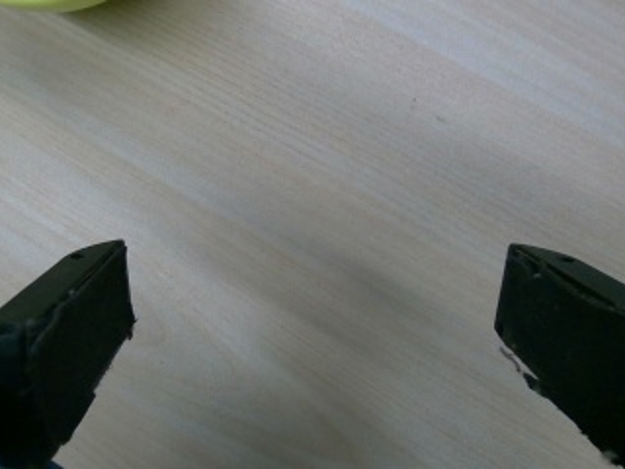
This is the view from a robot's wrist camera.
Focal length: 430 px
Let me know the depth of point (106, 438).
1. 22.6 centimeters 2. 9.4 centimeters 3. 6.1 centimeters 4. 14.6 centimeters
4. 14.6 centimeters
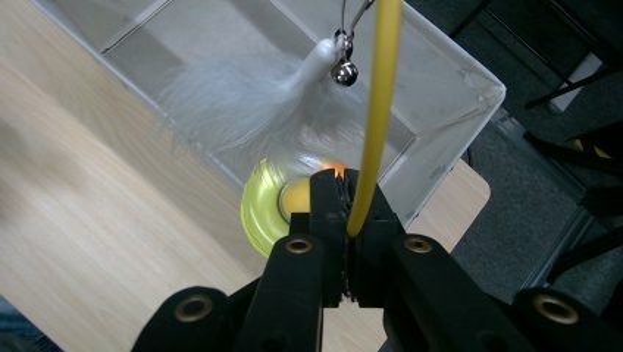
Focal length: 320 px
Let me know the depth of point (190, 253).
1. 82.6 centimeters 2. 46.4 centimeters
2. 46.4 centimeters
